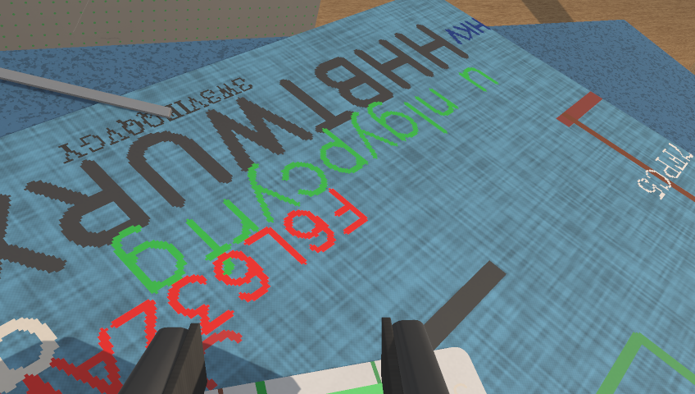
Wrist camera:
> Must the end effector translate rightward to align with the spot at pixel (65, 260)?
no
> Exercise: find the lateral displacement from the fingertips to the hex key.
left 0.066 m
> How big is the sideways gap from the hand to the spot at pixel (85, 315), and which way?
left 0.047 m
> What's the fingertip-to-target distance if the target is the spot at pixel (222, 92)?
0.105 m
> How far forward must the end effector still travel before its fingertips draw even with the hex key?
0.076 m
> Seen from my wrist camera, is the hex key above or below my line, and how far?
up 0.039 m
